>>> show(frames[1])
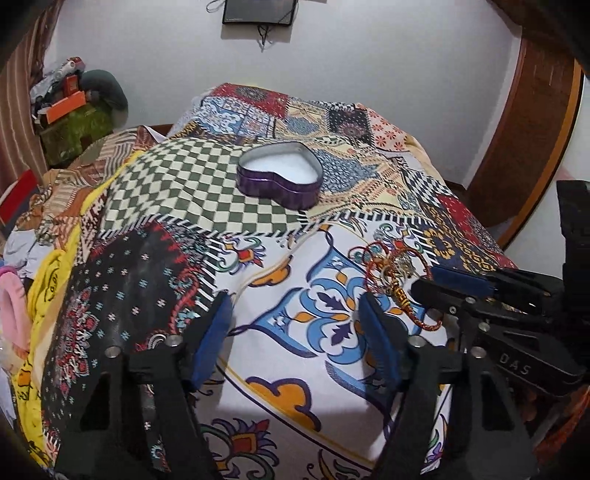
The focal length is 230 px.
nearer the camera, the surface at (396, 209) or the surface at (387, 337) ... the surface at (387, 337)
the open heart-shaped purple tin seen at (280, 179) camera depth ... 9.1 inches
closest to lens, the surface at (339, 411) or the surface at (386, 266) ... the surface at (339, 411)
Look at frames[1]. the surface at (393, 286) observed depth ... 5.9 inches
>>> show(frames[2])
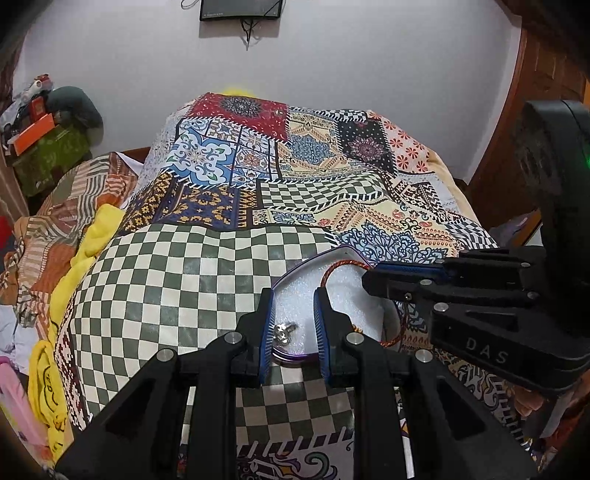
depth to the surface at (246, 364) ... 2.8 inches
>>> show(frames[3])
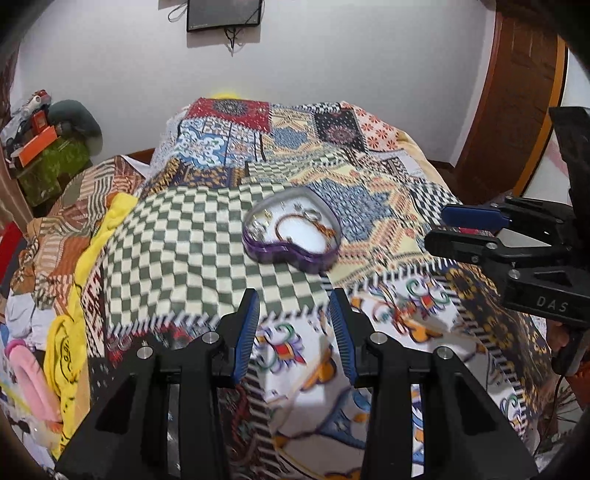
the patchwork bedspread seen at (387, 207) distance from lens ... 10.6 inches
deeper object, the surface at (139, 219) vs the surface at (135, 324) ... the surface at (139, 219)
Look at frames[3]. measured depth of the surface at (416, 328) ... 6.3 inches
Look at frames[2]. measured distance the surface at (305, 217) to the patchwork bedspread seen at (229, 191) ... 4.6 inches
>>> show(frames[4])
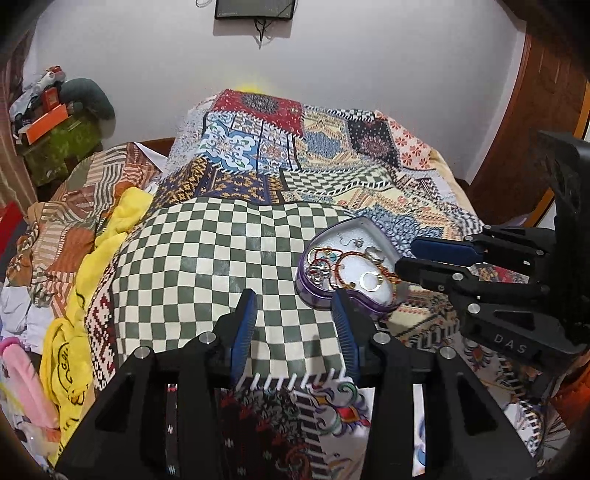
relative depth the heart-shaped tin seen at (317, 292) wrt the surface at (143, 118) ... -33.8 inches
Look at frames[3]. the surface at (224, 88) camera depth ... 42.4 inches
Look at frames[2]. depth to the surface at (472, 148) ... 58.2 inches
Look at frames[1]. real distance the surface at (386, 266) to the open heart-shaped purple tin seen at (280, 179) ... 5.4 inches
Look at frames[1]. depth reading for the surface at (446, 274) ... 5.9 inches
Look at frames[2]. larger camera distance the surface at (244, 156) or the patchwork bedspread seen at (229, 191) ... the surface at (244, 156)
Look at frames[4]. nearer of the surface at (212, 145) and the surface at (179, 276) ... the surface at (179, 276)
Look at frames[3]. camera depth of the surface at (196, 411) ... 1.7 inches
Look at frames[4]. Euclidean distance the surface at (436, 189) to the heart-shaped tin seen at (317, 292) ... 20.7 inches
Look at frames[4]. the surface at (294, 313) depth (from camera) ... 7.4 inches
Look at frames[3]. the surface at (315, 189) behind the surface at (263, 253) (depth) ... 3.3 inches
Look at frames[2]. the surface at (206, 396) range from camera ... 2.0 inches
